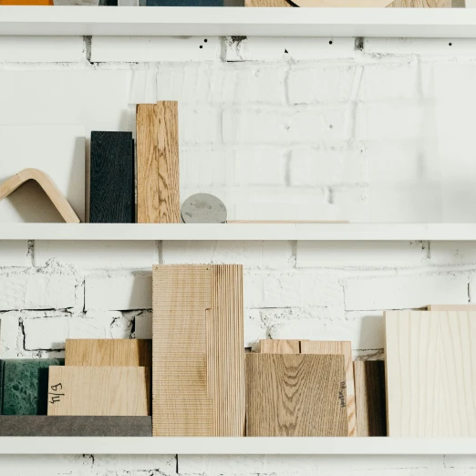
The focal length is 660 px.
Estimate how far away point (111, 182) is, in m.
1.310
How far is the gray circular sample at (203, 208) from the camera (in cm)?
131.7
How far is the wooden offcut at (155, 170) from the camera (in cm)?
131.7
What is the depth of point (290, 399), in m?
1.251
